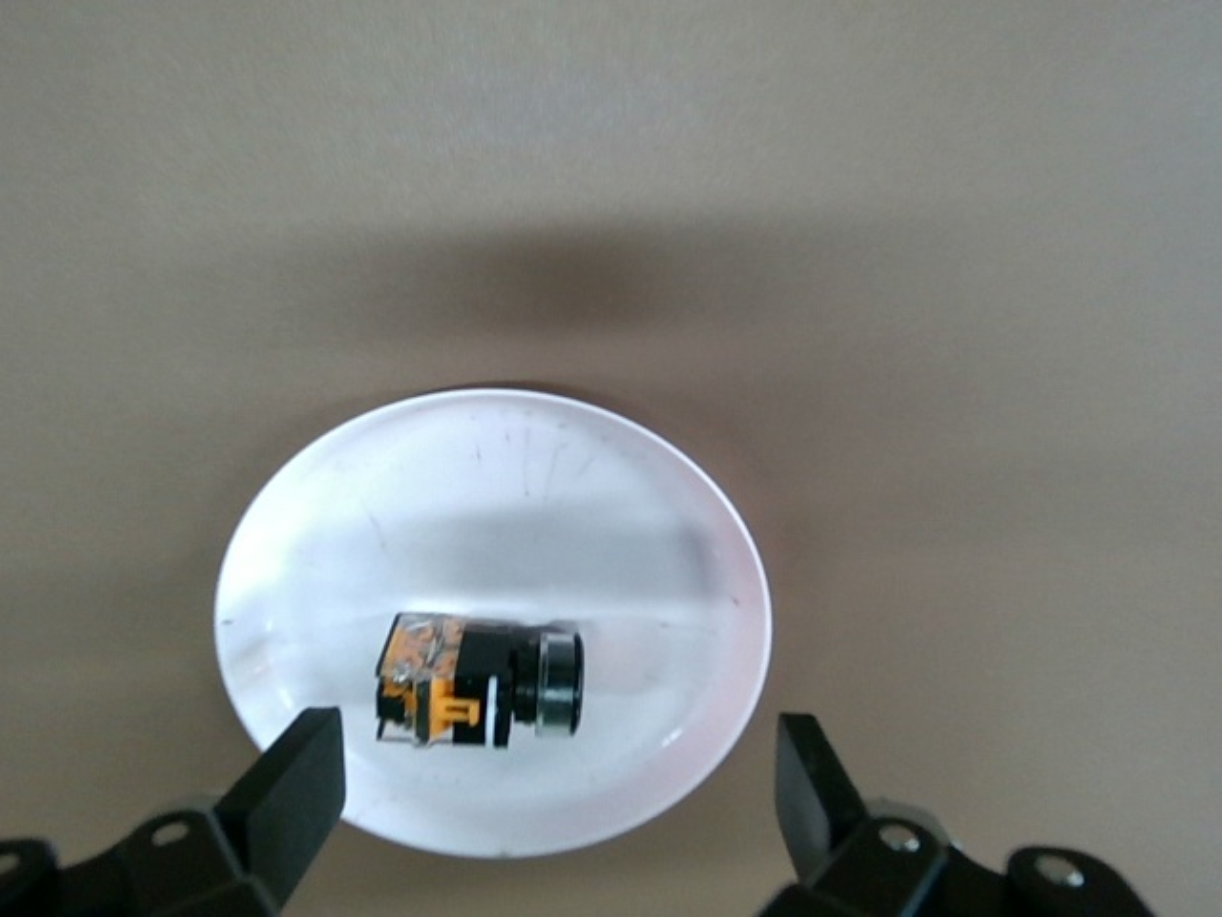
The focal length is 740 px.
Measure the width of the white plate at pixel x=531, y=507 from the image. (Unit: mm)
184
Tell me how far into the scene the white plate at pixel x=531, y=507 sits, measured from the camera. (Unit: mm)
251
